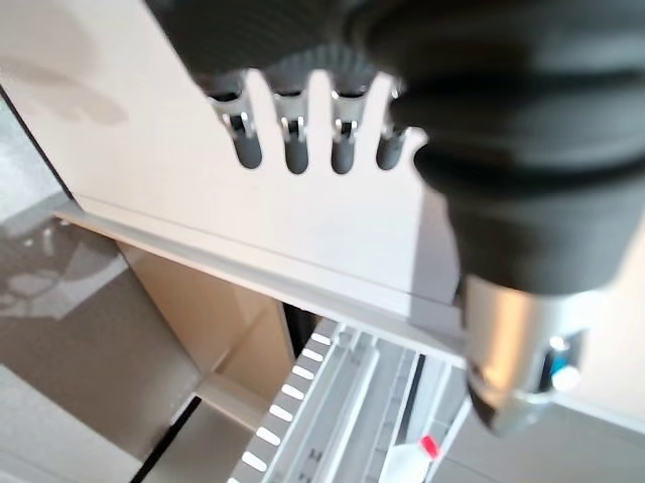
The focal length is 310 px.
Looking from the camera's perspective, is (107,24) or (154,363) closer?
(107,24)

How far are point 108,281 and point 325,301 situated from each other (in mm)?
683

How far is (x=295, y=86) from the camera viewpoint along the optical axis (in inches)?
4.50

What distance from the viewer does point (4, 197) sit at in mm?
597

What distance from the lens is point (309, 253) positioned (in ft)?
1.31

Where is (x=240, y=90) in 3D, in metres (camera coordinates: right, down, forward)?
(-0.030, -0.057, 0.107)

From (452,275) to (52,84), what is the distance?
0.60 metres

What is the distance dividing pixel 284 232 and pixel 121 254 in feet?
2.13

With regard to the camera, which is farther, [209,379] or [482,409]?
[209,379]

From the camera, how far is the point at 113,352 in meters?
0.84

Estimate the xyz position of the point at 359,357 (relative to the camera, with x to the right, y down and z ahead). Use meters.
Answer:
(0.043, 0.143, 0.458)

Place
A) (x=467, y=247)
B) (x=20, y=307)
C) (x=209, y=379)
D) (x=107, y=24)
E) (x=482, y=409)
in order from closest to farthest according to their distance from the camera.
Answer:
(x=467, y=247) → (x=482, y=409) → (x=107, y=24) → (x=20, y=307) → (x=209, y=379)

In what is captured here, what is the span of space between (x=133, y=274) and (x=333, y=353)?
673mm

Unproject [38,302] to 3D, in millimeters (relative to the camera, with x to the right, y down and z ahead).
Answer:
(-630, 93, 682)

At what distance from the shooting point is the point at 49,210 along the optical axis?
67.2 centimetres

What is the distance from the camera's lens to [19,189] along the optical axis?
618 millimetres

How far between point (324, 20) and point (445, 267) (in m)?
0.28

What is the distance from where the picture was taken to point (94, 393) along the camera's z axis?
81.2cm

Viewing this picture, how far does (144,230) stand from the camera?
58.5 cm

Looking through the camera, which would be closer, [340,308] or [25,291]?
[340,308]

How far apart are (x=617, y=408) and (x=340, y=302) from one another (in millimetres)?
294

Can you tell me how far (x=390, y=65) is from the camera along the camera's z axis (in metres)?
0.06

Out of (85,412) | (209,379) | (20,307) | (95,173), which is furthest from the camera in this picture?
(209,379)
